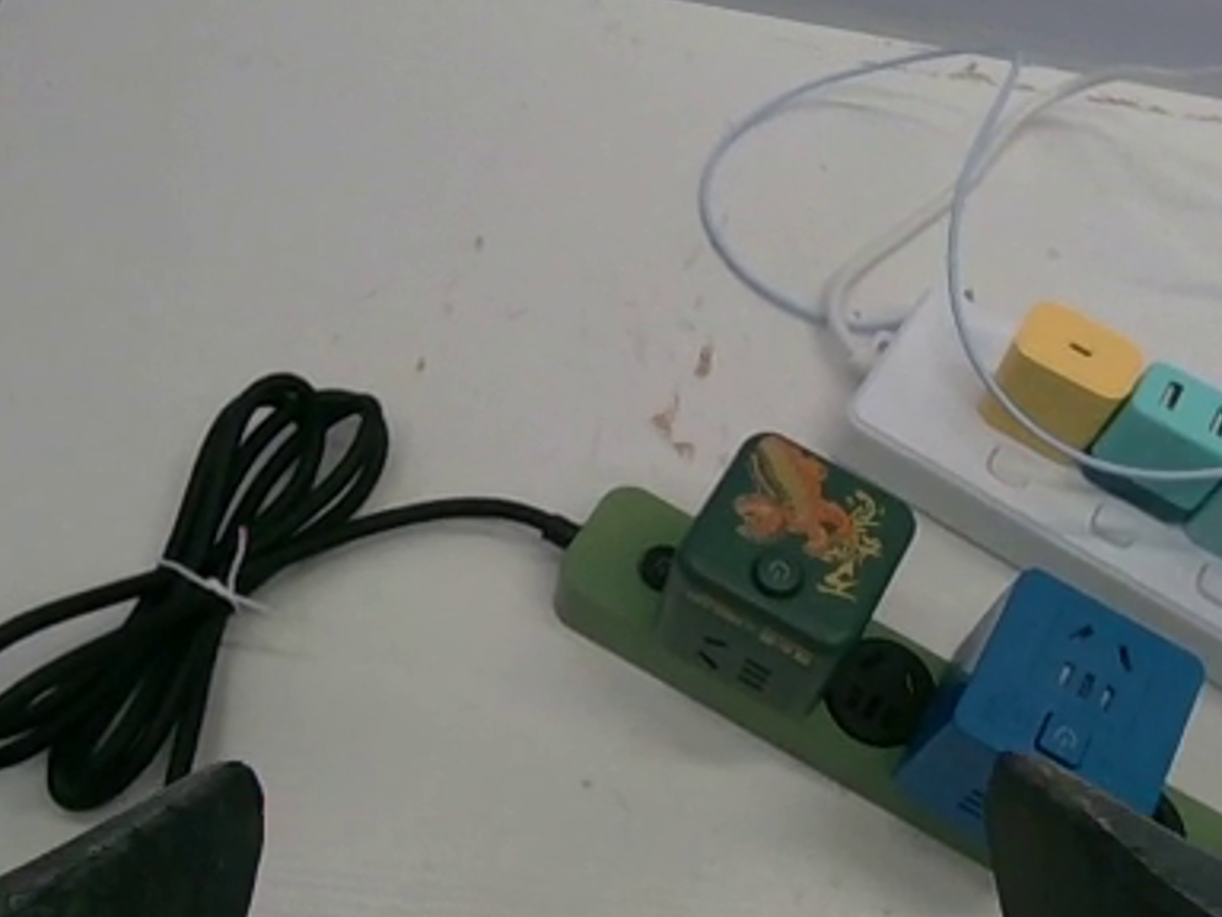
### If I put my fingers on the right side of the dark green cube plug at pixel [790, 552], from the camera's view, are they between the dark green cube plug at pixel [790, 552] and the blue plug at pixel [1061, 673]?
yes

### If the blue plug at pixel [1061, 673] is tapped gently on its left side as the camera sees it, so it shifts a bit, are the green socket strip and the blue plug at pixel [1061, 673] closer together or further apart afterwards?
further apart

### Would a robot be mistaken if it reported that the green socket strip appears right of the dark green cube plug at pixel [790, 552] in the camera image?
yes

